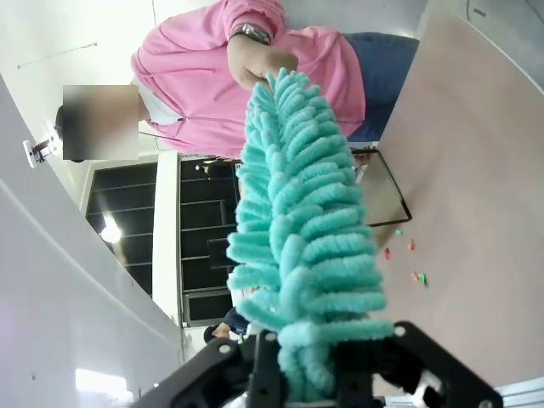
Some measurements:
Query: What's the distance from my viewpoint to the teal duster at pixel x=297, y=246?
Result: Approx. 4.2 inches
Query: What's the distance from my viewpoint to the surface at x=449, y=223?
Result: Approx. 19.7 inches
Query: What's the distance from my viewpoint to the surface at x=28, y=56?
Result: Approx. 86.0 inches
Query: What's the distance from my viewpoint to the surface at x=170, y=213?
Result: Approx. 181.9 inches
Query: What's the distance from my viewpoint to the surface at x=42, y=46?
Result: Approx. 85.6 inches
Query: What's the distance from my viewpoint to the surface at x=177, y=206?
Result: Approx. 183.6 inches
